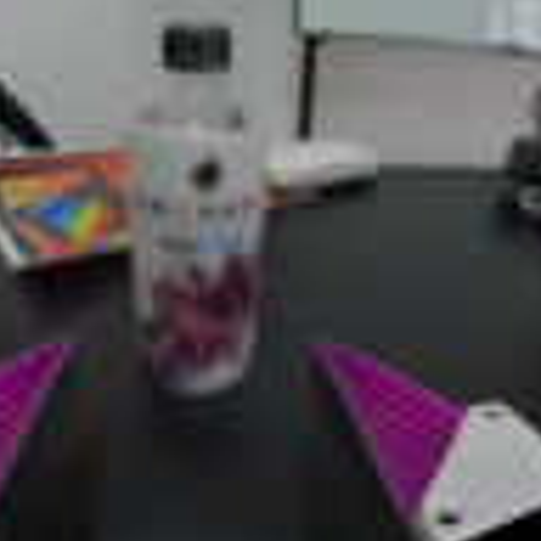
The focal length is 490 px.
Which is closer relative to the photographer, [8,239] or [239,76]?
[8,239]

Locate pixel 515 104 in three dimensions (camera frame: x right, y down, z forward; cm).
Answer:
(74.8, -44.5, 127.9)

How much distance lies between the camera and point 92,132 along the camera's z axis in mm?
1238

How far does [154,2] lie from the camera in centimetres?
105.9

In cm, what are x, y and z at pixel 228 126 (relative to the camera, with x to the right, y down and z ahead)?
(-1.8, -6.2, 20.7)

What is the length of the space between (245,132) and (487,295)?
0.255 meters

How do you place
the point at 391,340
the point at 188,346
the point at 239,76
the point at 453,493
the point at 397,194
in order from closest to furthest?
1. the point at 453,493
2. the point at 188,346
3. the point at 391,340
4. the point at 397,194
5. the point at 239,76

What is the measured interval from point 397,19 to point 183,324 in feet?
2.339

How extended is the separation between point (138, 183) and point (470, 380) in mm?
228

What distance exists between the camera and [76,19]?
1059mm

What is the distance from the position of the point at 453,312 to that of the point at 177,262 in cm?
21.7

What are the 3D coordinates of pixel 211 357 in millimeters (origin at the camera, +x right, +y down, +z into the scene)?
(-30, 46, 255)

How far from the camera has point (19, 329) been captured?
28.9 cm

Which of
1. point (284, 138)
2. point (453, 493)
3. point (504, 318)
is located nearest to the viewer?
point (453, 493)

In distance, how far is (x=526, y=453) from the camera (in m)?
0.093

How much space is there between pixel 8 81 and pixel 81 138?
0.265 m

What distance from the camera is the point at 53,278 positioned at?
338 millimetres

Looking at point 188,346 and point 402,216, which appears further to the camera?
point 402,216

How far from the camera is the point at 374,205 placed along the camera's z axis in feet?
1.563

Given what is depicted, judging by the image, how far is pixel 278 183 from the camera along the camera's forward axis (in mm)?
470

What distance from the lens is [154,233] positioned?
0.698ft

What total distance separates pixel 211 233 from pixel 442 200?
357mm
